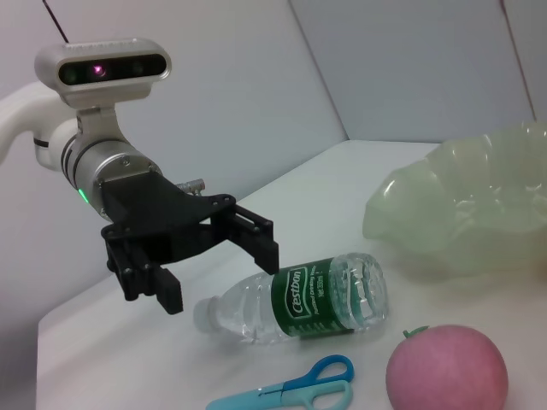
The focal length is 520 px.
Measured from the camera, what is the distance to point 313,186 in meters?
0.806

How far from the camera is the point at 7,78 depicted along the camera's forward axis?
74.1cm

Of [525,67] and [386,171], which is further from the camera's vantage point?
[386,171]

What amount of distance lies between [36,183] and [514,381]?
69.4 centimetres

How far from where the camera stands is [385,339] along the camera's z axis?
403 millimetres

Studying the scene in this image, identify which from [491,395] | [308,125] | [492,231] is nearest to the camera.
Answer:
[491,395]

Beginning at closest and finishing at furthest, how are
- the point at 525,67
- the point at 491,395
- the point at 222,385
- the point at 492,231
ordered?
the point at 491,395, the point at 492,231, the point at 222,385, the point at 525,67

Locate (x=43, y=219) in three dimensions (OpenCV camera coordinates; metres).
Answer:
(-0.355, 0.021, 0.786)

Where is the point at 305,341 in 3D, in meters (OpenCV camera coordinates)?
(0.022, 0.116, 0.445)

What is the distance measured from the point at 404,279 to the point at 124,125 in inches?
21.51

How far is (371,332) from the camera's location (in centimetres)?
41.8

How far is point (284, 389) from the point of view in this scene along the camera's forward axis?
388 mm

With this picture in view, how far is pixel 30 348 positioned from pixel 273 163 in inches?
19.44

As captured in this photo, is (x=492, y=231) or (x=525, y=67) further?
(x=525, y=67)

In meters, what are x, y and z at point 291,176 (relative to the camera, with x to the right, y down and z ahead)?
(0.022, -0.052, 0.902)

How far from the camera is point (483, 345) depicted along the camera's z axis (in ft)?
0.913

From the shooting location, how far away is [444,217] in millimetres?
520

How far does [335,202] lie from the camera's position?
703 mm

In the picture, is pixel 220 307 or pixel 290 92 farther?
pixel 290 92

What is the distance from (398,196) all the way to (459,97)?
0.699 ft

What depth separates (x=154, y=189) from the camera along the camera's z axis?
0.376 meters

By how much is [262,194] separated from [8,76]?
0.416 m

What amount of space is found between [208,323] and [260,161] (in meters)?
0.460
